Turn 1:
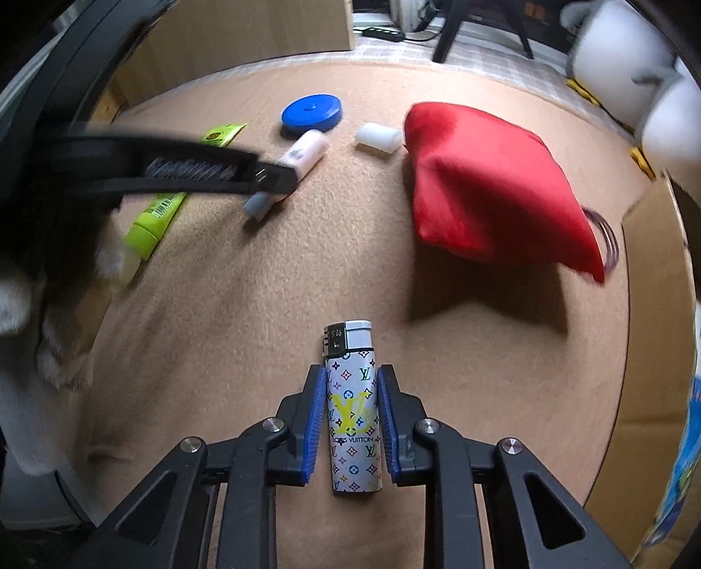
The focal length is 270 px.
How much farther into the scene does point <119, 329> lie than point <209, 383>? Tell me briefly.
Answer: About 0.027 meters further away.
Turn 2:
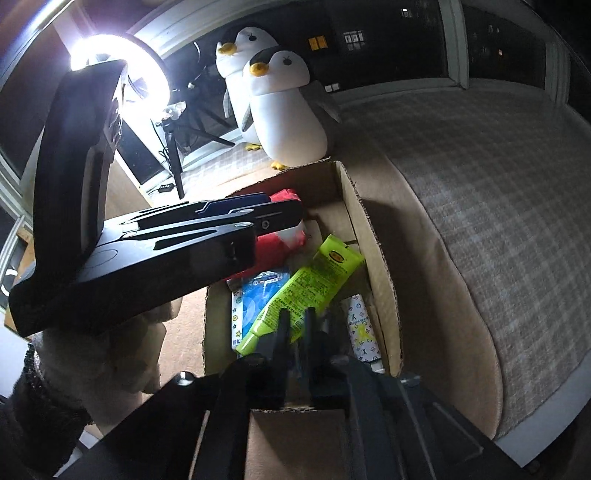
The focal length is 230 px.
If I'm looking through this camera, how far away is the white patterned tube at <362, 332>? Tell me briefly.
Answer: Depth: 0.198 meters.
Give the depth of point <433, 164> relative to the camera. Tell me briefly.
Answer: 0.296 meters or so.
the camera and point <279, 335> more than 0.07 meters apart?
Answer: Yep.
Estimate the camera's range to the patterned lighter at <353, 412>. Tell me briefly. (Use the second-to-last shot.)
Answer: The camera is 0.110 meters from the patterned lighter at <353, 412>.
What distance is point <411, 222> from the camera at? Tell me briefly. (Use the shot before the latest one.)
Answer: I'd estimate 0.163 meters.
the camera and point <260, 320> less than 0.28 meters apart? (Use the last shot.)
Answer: Yep.
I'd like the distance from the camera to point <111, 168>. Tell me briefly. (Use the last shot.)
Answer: The camera is 0.404 meters from point <111, 168>.
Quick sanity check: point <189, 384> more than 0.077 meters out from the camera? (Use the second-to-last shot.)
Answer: Yep.
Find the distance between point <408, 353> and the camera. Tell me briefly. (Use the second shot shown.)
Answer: It's roughly 0.188 meters from the lens.
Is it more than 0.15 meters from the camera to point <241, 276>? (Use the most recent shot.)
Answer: Yep.
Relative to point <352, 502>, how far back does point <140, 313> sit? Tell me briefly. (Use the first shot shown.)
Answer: It's 0.062 meters farther away.
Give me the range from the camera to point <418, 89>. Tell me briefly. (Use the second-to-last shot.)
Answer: 0.215 meters from the camera.
